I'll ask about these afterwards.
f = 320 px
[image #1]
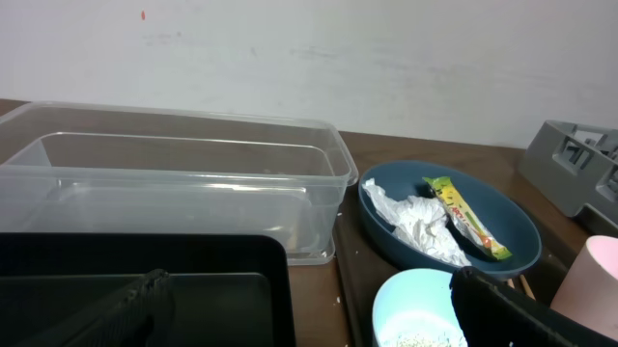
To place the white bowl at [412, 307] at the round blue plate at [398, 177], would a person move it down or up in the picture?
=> up
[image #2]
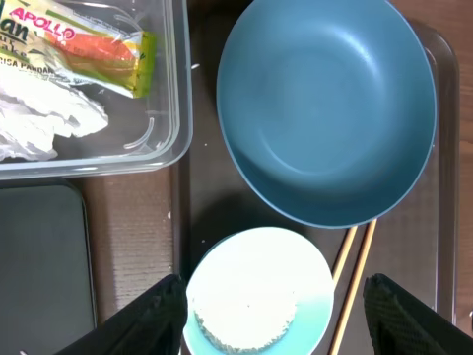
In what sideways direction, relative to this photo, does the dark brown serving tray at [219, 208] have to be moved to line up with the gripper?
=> right
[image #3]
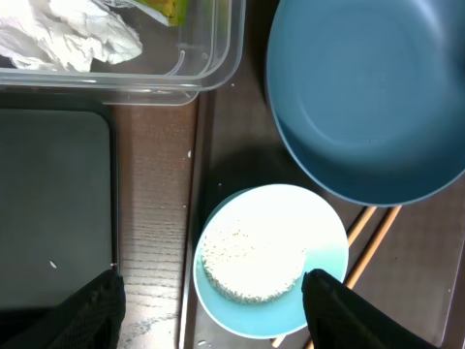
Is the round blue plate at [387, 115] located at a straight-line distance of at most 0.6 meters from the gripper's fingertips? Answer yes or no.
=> yes
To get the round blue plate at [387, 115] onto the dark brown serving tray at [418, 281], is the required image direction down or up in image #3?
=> down
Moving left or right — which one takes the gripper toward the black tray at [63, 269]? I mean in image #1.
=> left
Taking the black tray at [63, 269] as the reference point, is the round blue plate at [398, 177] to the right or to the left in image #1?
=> right
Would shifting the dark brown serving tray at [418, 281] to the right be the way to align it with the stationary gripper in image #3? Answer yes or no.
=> no
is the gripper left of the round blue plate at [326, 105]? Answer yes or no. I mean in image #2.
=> yes
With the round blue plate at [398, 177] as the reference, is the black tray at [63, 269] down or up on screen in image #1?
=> down
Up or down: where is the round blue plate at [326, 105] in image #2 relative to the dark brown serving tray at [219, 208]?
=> up
